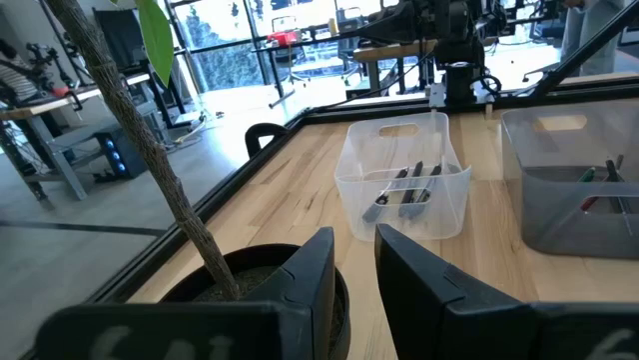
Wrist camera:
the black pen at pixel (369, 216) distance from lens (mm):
354
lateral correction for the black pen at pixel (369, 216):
right
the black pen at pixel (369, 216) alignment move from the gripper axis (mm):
41 to the right; 100 down
